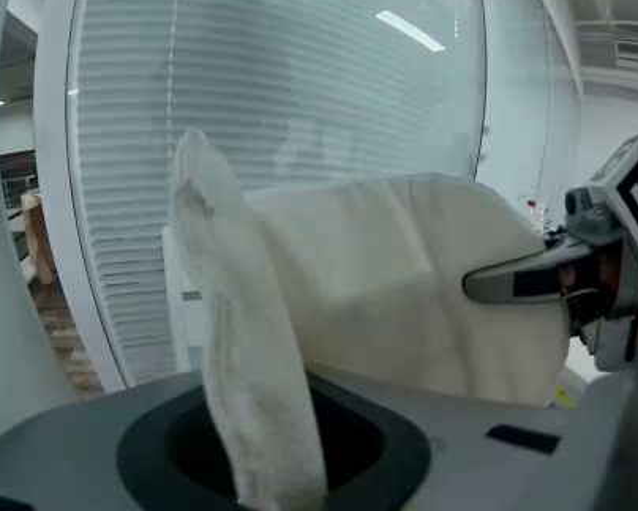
Prompt: Where along the depth axis is the point at column 106, row 387, counting from the camera (centimeters)? Don't use digits.
Response: Thirty-nine centimetres.

Prompt: So how far away from us is the point at column 431, row 279 in this picture (centimeters)? Don't use digits.
Response: Nineteen centimetres.

Prompt: Which of the point at column 49, row 294 and the point at column 449, row 114 is the camera farther from?
Response: The point at column 49, row 294.

Prompt: Tell me the distance from the viewpoint to the point at column 245, row 93. (Unit: centimeters) Don't use digits.
Response: Thirty-four centimetres.

Prompt: What is the distance between the camera and the point at column 315, row 89 (centimeters)? Don't use digits.
Response: Forty centimetres.

Prompt: What's the distance from my viewpoint to the point at column 357, row 119 (centimeters)? Don't use digits.
Response: Forty-eight centimetres.

